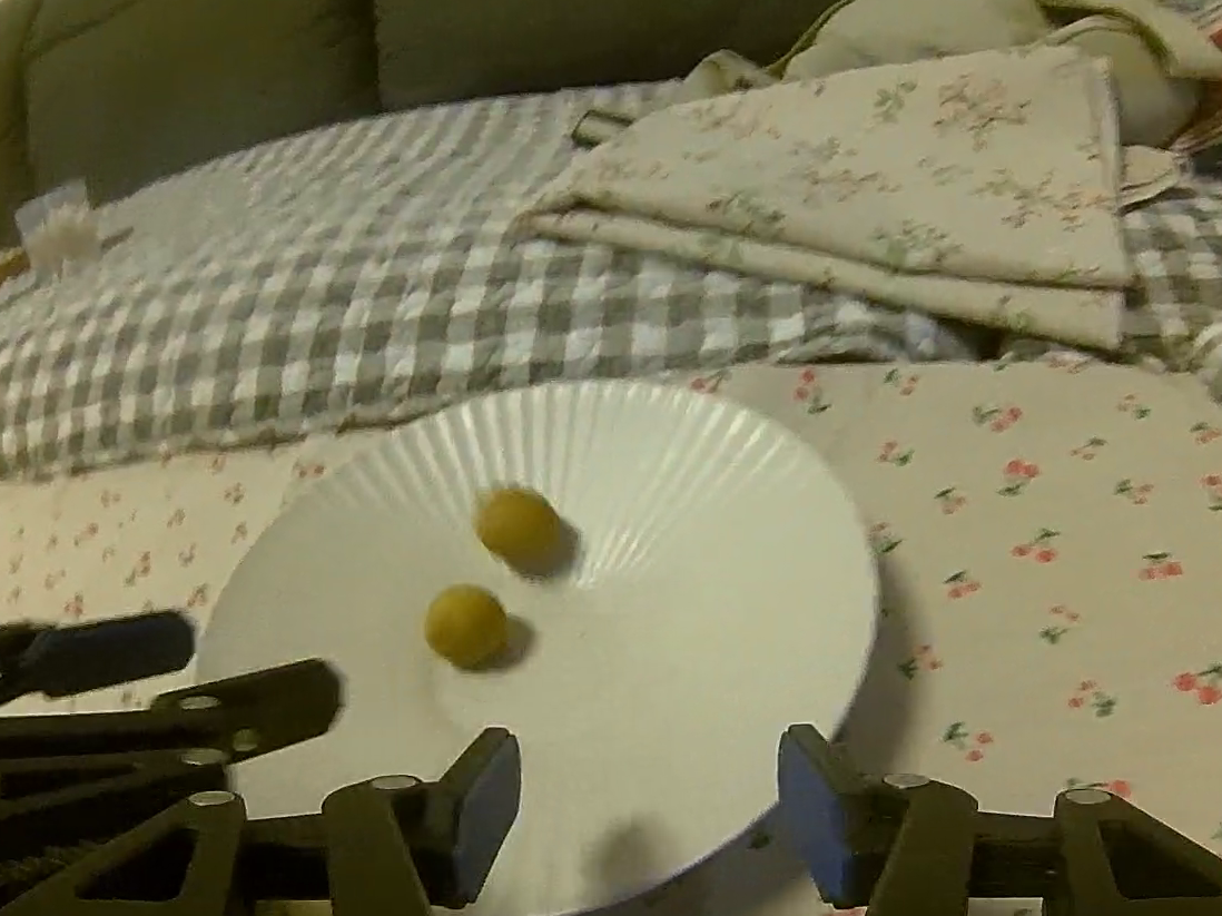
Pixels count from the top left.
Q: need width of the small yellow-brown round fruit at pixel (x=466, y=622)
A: 28 millimetres
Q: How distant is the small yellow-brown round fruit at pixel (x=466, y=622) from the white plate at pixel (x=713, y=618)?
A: 78 millimetres
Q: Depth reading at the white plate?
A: 259 millimetres
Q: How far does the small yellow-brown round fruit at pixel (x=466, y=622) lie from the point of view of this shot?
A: 259 millimetres
